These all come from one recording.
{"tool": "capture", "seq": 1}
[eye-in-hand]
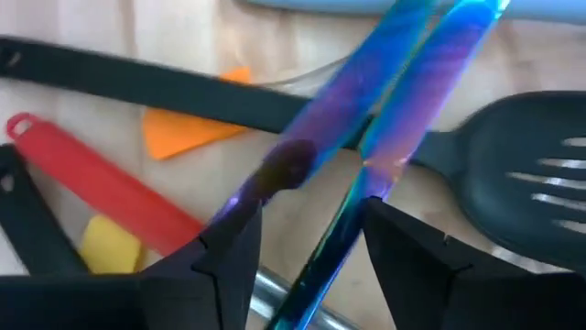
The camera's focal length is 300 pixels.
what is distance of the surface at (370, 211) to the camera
96 mm
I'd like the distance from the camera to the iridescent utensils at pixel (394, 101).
115 mm
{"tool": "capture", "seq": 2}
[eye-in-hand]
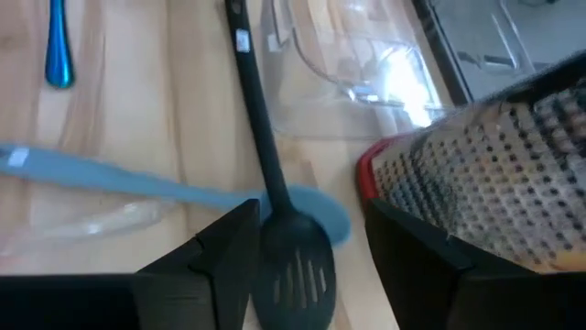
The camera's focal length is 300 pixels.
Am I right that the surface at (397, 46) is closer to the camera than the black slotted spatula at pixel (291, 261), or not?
no
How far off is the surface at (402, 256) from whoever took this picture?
78 mm
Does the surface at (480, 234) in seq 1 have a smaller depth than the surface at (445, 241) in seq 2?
no
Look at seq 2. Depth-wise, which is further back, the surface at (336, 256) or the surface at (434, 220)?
the surface at (336, 256)
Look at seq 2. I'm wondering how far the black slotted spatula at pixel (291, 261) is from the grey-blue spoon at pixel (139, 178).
131 mm
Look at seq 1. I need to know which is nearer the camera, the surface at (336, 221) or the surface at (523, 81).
the surface at (336, 221)
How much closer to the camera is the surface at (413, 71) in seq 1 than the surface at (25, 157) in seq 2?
83 mm
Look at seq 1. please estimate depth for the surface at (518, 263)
130 mm
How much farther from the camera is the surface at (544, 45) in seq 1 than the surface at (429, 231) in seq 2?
66 mm
